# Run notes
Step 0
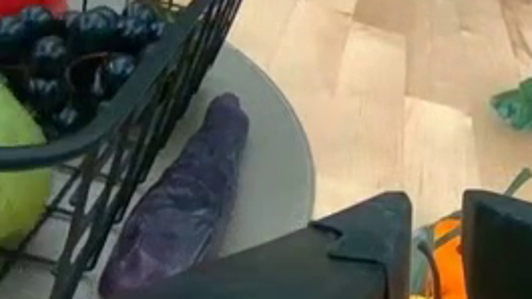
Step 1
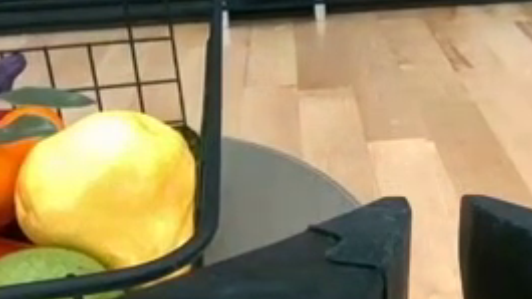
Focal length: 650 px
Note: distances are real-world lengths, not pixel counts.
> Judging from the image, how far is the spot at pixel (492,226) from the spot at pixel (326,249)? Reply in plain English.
Somewhere around 0.029 metres.
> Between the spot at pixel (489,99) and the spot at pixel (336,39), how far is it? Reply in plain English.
0.184 metres
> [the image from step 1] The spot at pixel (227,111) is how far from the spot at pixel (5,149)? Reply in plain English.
Estimated: 0.213 metres.
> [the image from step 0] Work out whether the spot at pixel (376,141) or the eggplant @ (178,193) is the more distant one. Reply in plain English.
The spot at pixel (376,141) is deeper.
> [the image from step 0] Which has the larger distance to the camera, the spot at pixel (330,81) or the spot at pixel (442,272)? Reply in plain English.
The spot at pixel (330,81) is further away.
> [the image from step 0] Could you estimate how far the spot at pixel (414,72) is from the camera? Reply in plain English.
The camera is 0.472 metres from the spot at pixel (414,72).
